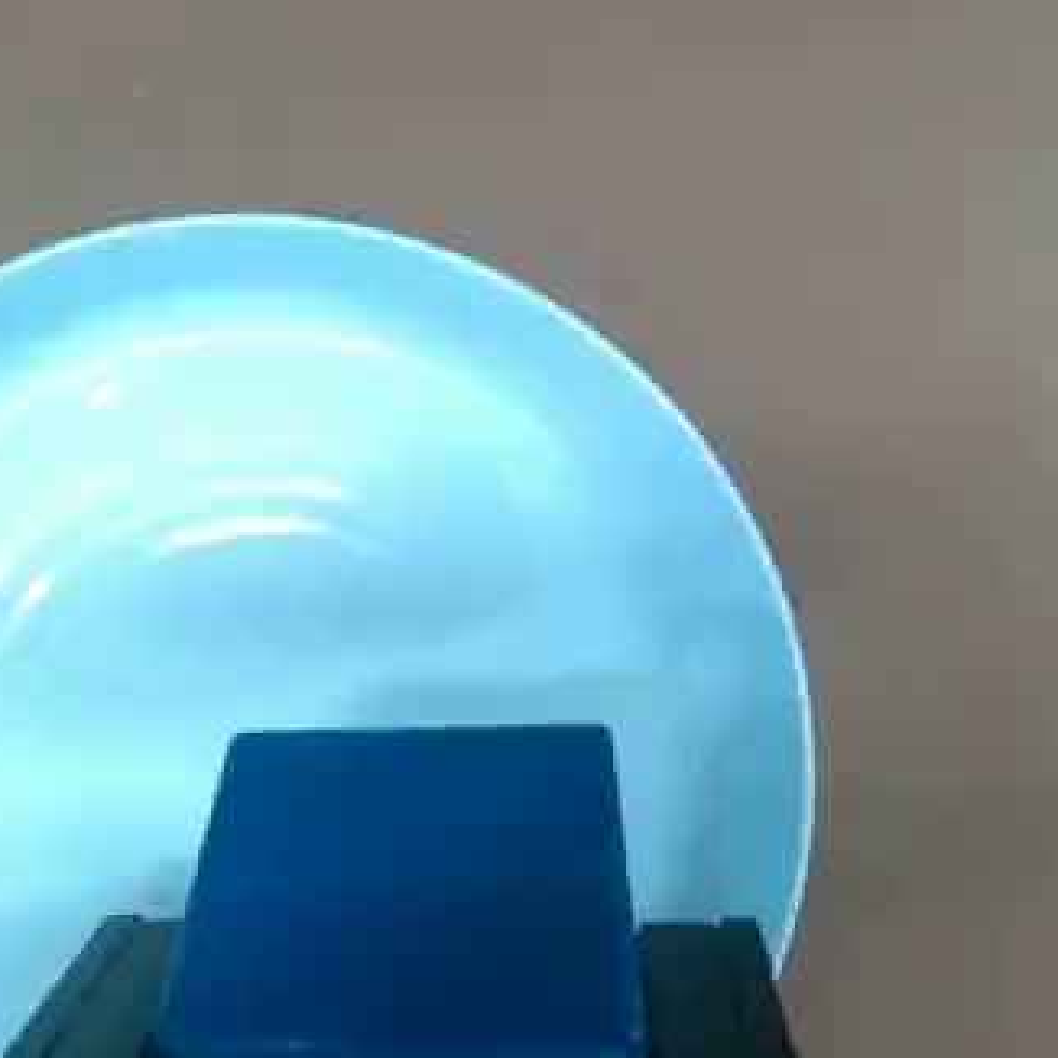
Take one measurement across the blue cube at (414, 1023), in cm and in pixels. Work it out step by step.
Actual size: about 4.4 cm
Edges: (160, 1031), (643, 1016)
Size in pixels = sqrt((643 - 160)^2 + (1031 - 1016)^2) = 483 px
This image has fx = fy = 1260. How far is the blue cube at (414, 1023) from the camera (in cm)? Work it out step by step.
Depth = focal length * actual size / size in pixels = 1260 * 4.4 / 483 = 11.5 cm
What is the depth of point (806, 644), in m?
0.245
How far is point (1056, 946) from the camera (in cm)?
25.5
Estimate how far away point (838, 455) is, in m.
0.246
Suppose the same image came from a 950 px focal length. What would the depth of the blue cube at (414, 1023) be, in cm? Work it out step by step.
Depth = focal length * actual size / size in pixels = 950 * 4.4 / 483 = 8.7 cm
